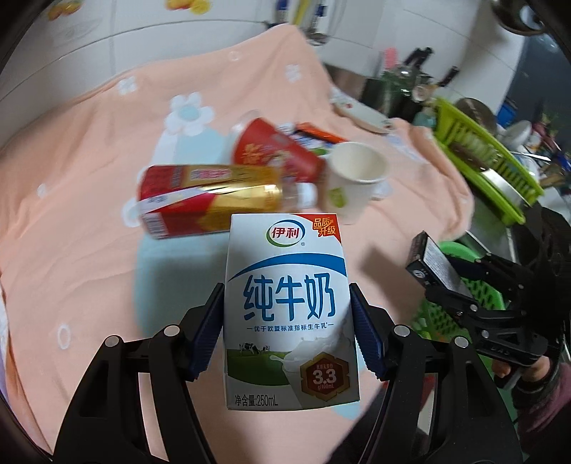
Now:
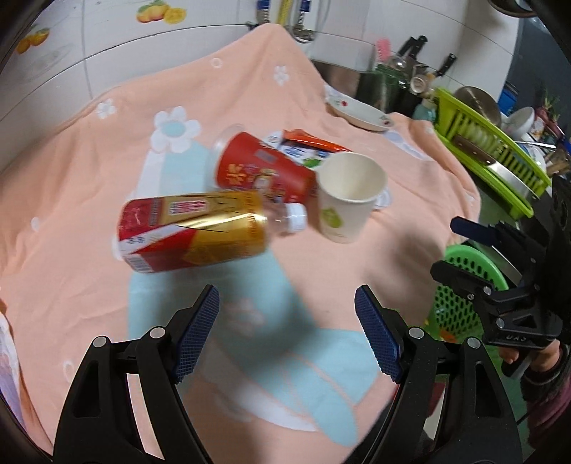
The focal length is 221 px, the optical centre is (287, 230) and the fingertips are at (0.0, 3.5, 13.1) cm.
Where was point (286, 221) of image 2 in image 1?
[296, 198]
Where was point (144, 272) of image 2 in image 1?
[157, 236]
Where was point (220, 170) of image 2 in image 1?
[237, 149]
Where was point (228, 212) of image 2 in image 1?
[247, 182]
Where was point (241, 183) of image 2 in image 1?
[256, 162]
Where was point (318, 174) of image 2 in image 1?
[327, 159]
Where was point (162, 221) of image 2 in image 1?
[184, 184]
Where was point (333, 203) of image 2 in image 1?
[340, 183]
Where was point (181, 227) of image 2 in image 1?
[202, 190]
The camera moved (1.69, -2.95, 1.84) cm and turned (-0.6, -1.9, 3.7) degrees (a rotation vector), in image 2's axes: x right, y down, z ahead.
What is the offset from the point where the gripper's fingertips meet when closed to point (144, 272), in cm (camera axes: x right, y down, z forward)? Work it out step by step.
Same point in image 1: (157, 236)
Lens distortion: too large to triangulate
Depth ≈ 18.5 cm
Right of the camera ≈ -14.3 cm
Down from the camera ≈ 4.2 cm
Offset = (right, down, depth) − fingertips = (-14.3, 4.2, 18.5) − (0.0, 3.5, 13.1) = (-14.3, 0.7, 5.4) cm
Between the fingers? no
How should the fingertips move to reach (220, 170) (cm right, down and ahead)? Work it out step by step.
Same point in image 1: (237, 149)
Lens distortion: too large to triangulate
Depth ≈ 23.0 cm
Right of the camera ≈ -7.4 cm
Down from the camera ≈ -6.6 cm
Offset = (right, down, depth) − fingertips = (-7.4, -6.6, 23.0) − (0.0, 3.5, 13.1) = (-7.4, -10.1, 9.9) cm
Between the fingers? no
